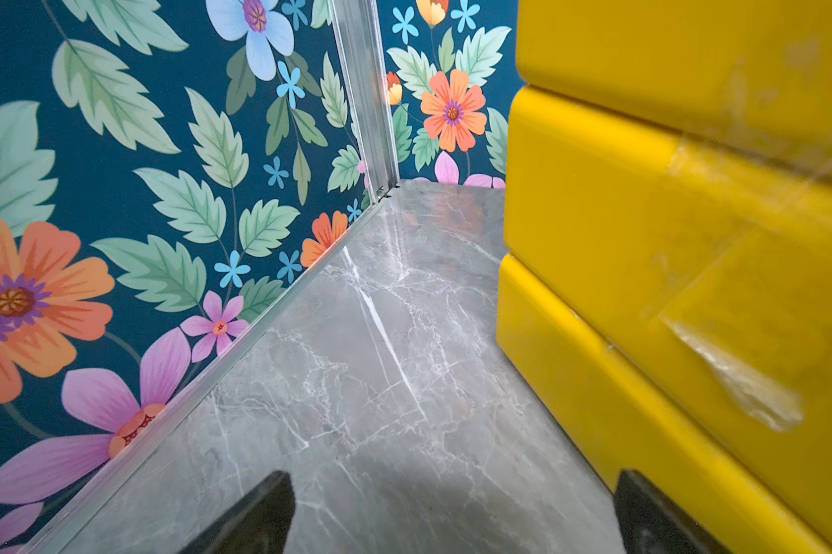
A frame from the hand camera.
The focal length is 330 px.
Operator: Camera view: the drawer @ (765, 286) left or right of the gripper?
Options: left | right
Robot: right
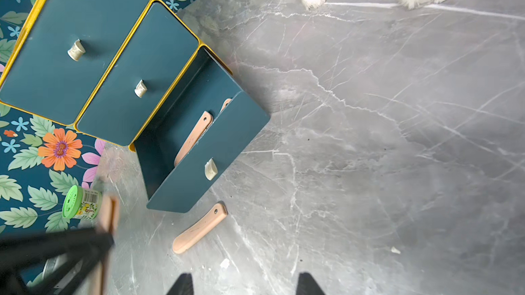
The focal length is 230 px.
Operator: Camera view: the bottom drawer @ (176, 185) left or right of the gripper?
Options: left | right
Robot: left
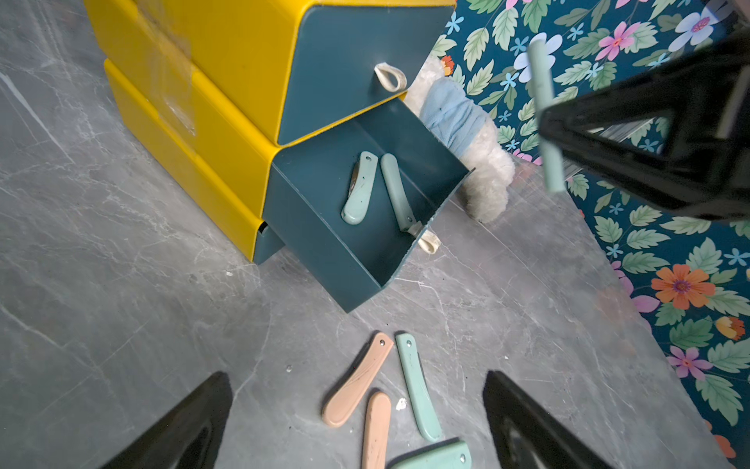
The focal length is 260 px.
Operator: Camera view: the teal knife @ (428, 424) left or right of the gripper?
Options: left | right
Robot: right
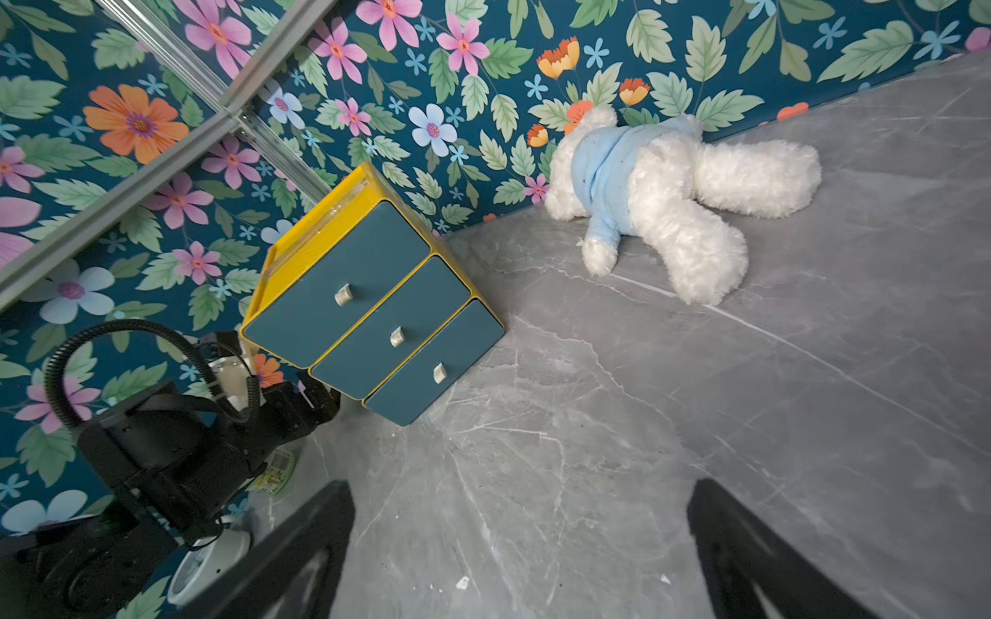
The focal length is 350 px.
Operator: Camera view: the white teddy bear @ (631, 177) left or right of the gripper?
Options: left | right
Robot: right
